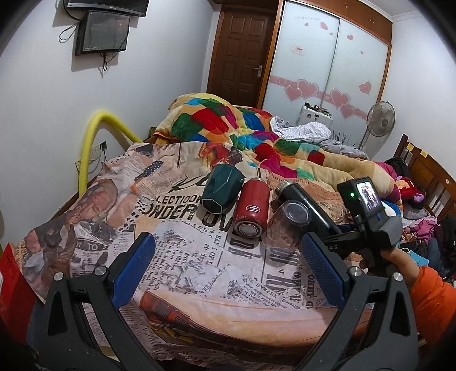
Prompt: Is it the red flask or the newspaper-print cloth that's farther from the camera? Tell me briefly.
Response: The more distant is the red flask.

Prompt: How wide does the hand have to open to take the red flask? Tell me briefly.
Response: 2.2 inches wide.

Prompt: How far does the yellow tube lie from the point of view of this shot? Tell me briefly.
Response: I'd say 39.6 inches.

